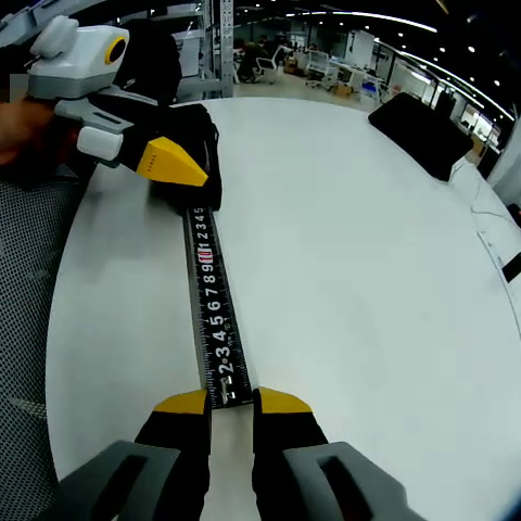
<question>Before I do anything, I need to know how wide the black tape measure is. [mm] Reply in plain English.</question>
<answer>Around 24 mm, I'd say.</answer>
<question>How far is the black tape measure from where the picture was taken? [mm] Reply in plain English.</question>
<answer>Close to 123 mm.</answer>
